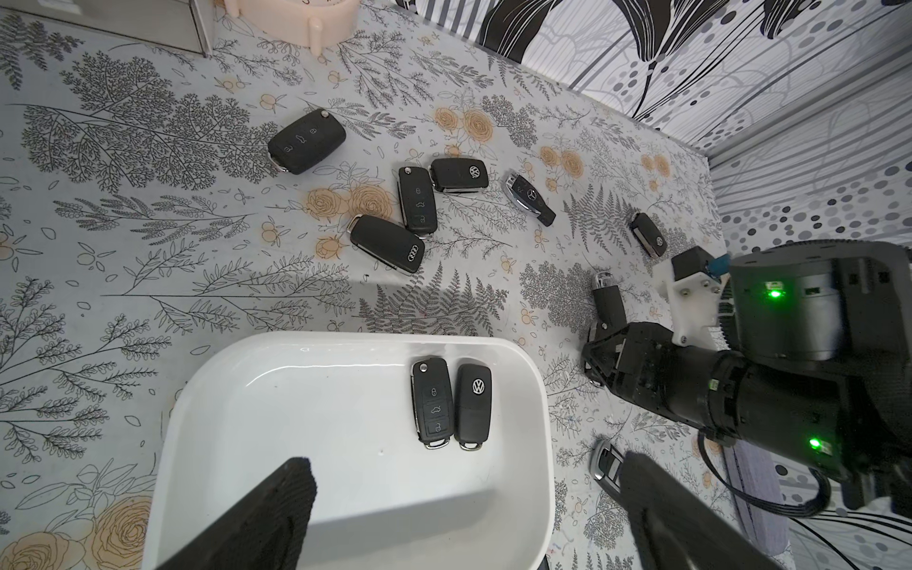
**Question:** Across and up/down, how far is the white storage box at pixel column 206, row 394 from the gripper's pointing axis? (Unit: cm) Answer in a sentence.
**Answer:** Move 14.7 cm left and 4.7 cm down.

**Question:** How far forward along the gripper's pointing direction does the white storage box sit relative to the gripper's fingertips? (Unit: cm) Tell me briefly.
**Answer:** Approx. 7.6 cm.

